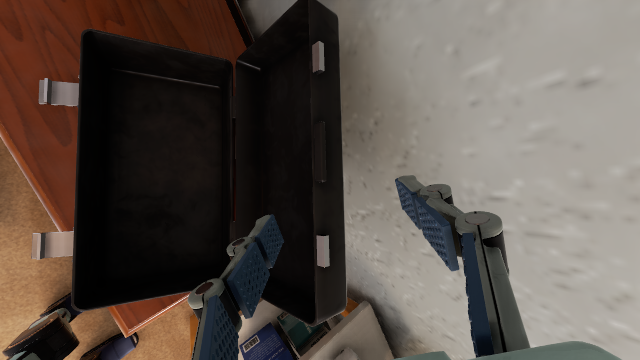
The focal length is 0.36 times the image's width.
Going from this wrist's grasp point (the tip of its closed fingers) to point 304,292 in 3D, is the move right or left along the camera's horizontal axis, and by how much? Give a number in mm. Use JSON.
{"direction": "left", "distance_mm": 35}

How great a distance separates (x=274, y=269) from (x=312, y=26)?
1.222ft

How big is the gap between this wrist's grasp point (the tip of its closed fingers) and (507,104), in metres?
0.234

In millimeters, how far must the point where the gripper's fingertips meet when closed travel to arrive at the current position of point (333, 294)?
166

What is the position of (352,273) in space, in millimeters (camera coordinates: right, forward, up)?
(101, 769, -291)

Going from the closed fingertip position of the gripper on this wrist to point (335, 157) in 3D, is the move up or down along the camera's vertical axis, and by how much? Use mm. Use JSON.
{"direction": "up", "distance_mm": 56}

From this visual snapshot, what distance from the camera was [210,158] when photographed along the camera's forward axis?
53.2 centimetres

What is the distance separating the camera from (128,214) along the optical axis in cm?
45.9

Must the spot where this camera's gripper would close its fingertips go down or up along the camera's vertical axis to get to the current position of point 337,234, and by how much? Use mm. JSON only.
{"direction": "down", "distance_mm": 39}

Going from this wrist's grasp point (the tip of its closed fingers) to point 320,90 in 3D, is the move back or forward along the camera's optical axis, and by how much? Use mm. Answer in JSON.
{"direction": "forward", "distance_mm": 132}

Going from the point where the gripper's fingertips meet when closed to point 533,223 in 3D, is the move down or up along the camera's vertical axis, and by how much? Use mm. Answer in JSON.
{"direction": "down", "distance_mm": 23}

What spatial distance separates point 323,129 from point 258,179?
223 mm

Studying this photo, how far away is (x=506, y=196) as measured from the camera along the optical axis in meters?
0.301

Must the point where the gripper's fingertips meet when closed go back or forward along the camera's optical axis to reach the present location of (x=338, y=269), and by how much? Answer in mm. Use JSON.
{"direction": "forward", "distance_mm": 134}

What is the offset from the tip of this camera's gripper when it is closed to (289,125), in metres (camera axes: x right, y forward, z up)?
(-0.062, 0.240, 0.118)

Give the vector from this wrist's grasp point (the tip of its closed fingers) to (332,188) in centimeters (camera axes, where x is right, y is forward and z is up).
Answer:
(0.4, 13.6, 1.7)

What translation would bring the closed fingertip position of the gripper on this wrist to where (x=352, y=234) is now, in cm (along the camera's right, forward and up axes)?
(7.5, 49.3, -11.8)

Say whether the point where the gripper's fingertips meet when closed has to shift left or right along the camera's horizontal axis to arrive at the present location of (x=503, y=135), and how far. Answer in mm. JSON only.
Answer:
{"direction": "right", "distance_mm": 193}

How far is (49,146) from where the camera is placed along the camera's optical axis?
1.372 feet

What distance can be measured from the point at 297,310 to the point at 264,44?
0.400 meters
